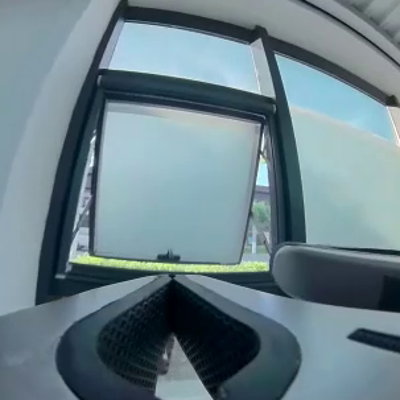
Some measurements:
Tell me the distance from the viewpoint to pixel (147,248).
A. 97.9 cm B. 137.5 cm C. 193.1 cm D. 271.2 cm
A. 97.9 cm

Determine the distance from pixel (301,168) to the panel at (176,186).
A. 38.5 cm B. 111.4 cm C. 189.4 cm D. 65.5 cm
D. 65.5 cm

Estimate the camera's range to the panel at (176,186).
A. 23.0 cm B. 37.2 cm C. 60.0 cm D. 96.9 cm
D. 96.9 cm

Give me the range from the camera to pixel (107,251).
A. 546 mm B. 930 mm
B. 930 mm

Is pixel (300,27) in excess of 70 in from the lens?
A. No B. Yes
A. No

